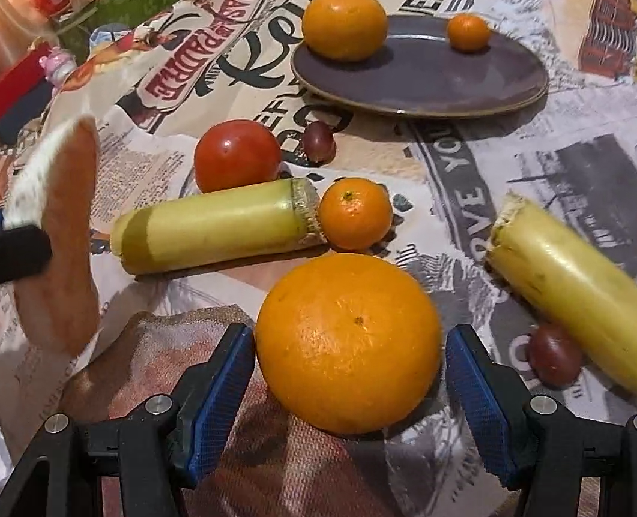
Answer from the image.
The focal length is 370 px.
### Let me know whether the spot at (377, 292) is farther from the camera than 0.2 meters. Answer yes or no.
No

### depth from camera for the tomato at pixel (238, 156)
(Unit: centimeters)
Approximately 18.3 centimeters

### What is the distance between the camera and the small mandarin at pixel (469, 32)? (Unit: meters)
Approximately 0.247 meters

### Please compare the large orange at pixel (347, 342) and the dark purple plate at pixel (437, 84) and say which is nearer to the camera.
The large orange

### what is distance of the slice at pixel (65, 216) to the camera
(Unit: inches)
Approximately 4.7 inches

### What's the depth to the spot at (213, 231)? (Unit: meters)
Approximately 0.166 meters

